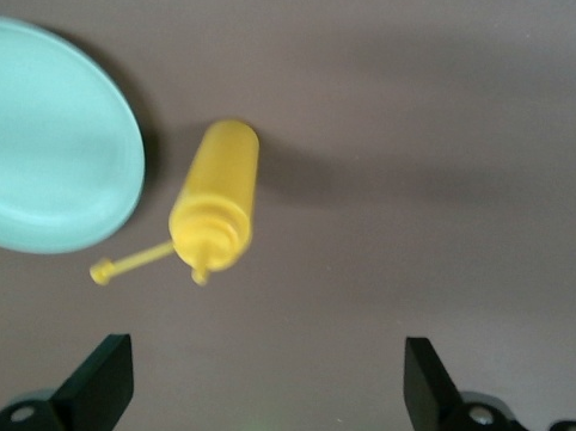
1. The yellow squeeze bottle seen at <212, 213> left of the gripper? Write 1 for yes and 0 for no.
1
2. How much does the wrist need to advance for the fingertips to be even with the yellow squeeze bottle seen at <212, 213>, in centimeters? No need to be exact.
10 centimeters.
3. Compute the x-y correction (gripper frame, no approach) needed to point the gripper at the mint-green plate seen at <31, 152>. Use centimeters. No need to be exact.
Left: 22 centimeters and up: 6 centimeters.
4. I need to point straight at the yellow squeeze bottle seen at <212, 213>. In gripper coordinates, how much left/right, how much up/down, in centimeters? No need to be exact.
Left: 4 centimeters and up: 3 centimeters.
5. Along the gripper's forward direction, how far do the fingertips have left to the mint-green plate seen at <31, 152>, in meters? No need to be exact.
0.24 meters.
